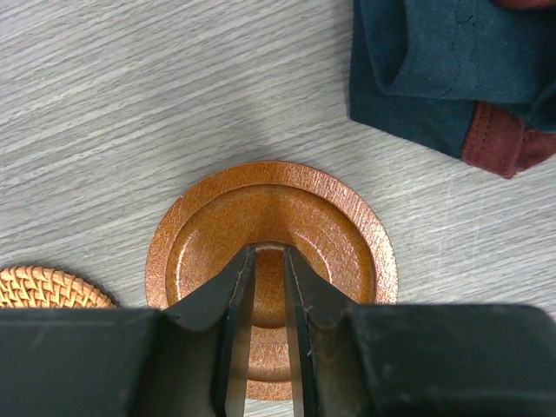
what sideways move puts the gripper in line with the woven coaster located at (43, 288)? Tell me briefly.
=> From here, 10.6cm left.
